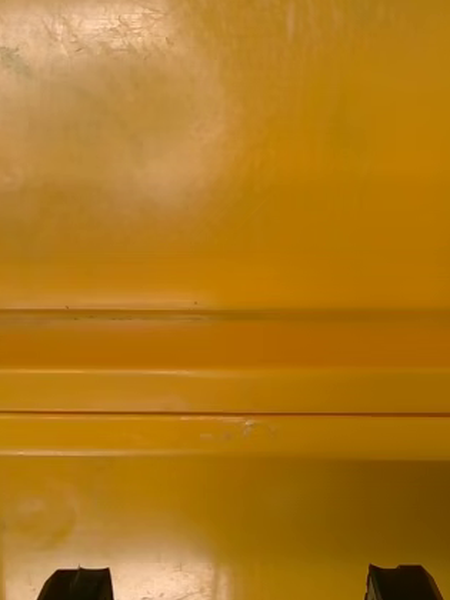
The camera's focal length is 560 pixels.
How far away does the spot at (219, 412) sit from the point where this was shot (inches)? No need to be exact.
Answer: 7 in.
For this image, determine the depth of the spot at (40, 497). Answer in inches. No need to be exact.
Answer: 10 in from the camera.
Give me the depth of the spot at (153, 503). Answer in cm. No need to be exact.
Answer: Looks like 25 cm.
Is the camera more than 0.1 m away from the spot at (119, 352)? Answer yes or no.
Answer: yes
